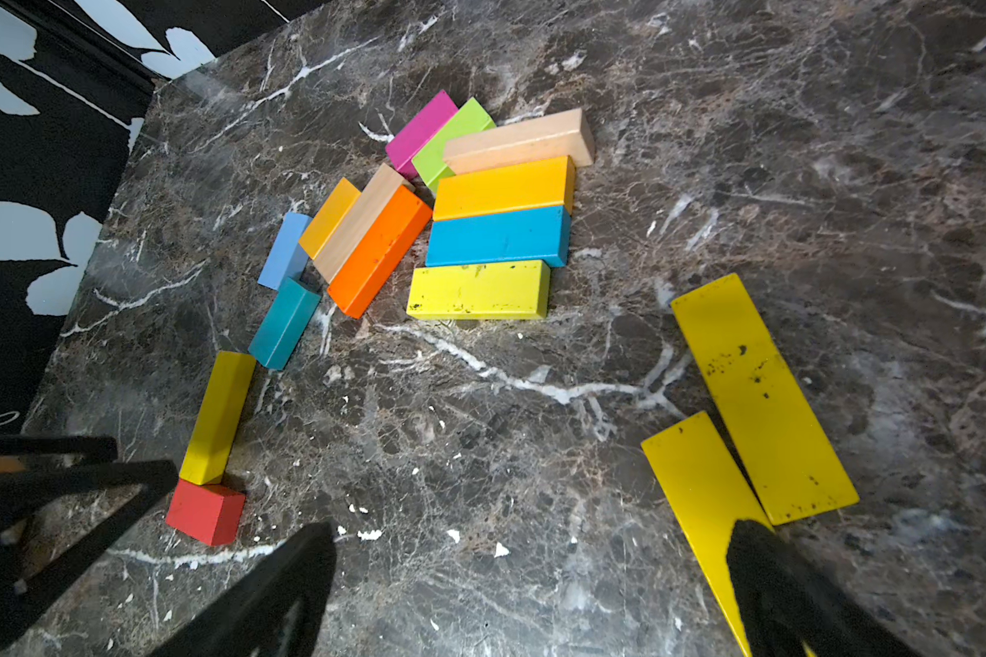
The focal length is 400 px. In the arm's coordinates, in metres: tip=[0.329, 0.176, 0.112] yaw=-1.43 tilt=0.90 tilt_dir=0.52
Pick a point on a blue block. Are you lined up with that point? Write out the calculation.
Blue block: pixel (517, 236)
Where the gripper would land if lowered vertically: (620, 509)
Error right in the picture ~ -0.045 m
Error up in the picture ~ 0.132 m
Picture right, in the arm's axes = (cos(yaw), sin(yaw)) = (cos(-1.43), sin(-1.43)) = (0.140, -0.990)
Picture up, in the arm's axes = (-sin(yaw), cos(yaw)) = (0.990, 0.140)
Move = error right * picture right + error up * picture up = -0.045 * (0.140, -0.990) + 0.132 * (0.990, 0.140) = (0.124, 0.063) m
Target = tip + move = (0.329, 0.176) + (0.124, 0.063) = (0.453, 0.239) m
Distance to move = sqrt(0.124**2 + 0.063**2) = 0.139 m
Lined up (within 0.02 m)? 0.139 >= 0.02, so no
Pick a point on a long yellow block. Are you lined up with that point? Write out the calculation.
Long yellow block: pixel (788, 457)
Where the gripper would land if lowered vertically: (620, 509)
Error right in the picture ~ 0.068 m
Error up in the picture ~ 0.021 m
Picture right, in the arm's axes = (cos(yaw), sin(yaw)) = (cos(-1.43), sin(-1.43)) = (0.140, -0.990)
Picture up, in the arm's axes = (-sin(yaw), cos(yaw)) = (0.990, 0.140)
Move = error right * picture right + error up * picture up = 0.068 * (0.140, -0.990) + 0.021 * (0.990, 0.140) = (0.030, -0.064) m
Target = tip + move = (0.329, 0.176) + (0.030, -0.064) = (0.359, 0.112) m
Distance to move = sqrt(0.030**2 + (-0.064)**2) = 0.071 m
Lined up (within 0.02 m)? 0.071 >= 0.02, so no
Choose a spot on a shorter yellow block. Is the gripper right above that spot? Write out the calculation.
Shorter yellow block: pixel (502, 290)
Where the gripper would land if lowered vertically: (620, 509)
Error right in the picture ~ -0.054 m
Error up in the picture ~ 0.103 m
Picture right, in the arm's axes = (cos(yaw), sin(yaw)) = (cos(-1.43), sin(-1.43)) = (0.140, -0.990)
Picture up, in the arm's axes = (-sin(yaw), cos(yaw)) = (0.990, 0.140)
Move = error right * picture right + error up * picture up = -0.054 * (0.140, -0.990) + 0.103 * (0.990, 0.140) = (0.094, 0.068) m
Target = tip + move = (0.329, 0.176) + (0.094, 0.068) = (0.423, 0.244) m
Distance to move = sqrt(0.094**2 + 0.068**2) = 0.116 m
Lined up (within 0.02 m)? 0.116 >= 0.02, so no
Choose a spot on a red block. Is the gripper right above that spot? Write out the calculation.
Red block: pixel (203, 513)
Where the gripper would land if lowered vertically: (620, 509)
Error right in the picture ~ -0.282 m
Error up in the picture ~ -0.014 m
Picture right, in the arm's axes = (cos(yaw), sin(yaw)) = (cos(-1.43), sin(-1.43)) = (0.140, -0.990)
Picture up, in the arm's axes = (-sin(yaw), cos(yaw)) = (0.990, 0.140)
Move = error right * picture right + error up * picture up = -0.282 * (0.140, -0.990) + (-0.014) * (0.990, 0.140) = (-0.053, 0.277) m
Target = tip + move = (0.329, 0.176) + (-0.053, 0.277) = (0.276, 0.453) m
Distance to move = sqrt((-0.053)**2 + 0.277**2) = 0.282 m
Lined up (within 0.02 m)? 0.282 >= 0.02, so no
